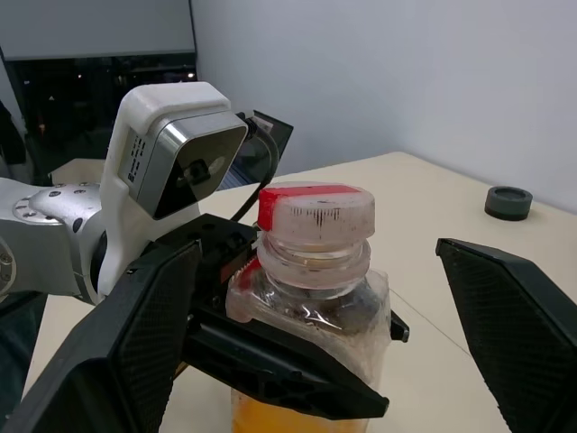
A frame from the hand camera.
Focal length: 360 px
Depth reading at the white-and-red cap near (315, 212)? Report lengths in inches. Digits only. 4.2
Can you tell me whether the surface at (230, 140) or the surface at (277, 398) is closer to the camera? surface at (277, 398)
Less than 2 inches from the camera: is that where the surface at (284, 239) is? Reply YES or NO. NO.
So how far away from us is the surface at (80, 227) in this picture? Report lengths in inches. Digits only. 6.4
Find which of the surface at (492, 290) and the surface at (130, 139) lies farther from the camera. surface at (130, 139)
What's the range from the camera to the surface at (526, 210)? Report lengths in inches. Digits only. 22.9
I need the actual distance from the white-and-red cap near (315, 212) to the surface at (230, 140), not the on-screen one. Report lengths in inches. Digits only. 2.0
